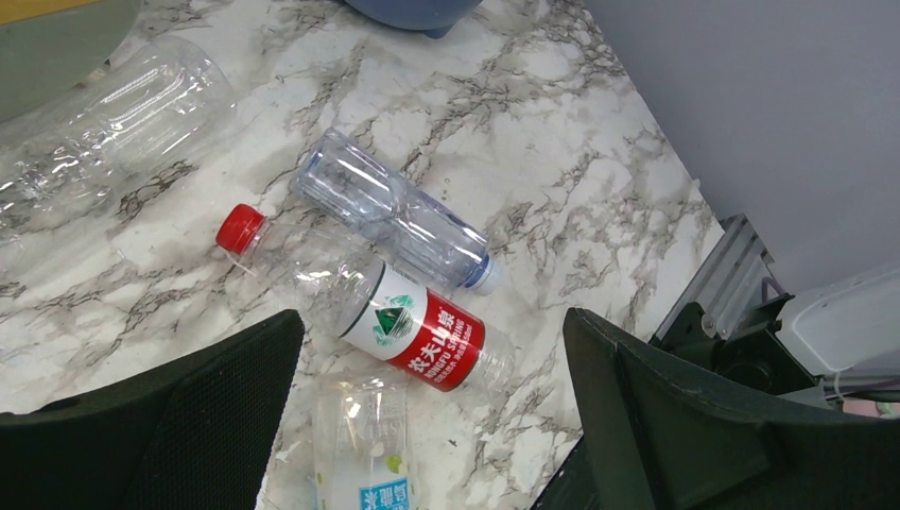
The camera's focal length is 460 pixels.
In order to align with the blue-labelled bottle at 361,446, should the arm translate left or right?
[A] right [B] left
Answer: [B] left
Does the red-labelled bottle at 414,324 lie on the left-hand or right-hand side of the gripper?
[A] left [B] right
Answer: [A] left
How far forward along the approach axis does the red-labelled bottle at 414,324 sit relative to the gripper's fingertips?
[A] 2 cm [B] 9 cm [C] 5 cm
Answer: [B] 9 cm
By how much should the gripper move forward to bring its tips level with the blue-labelled bottle at 361,446 (cm)? No need to be exact.
Answer: 1 cm
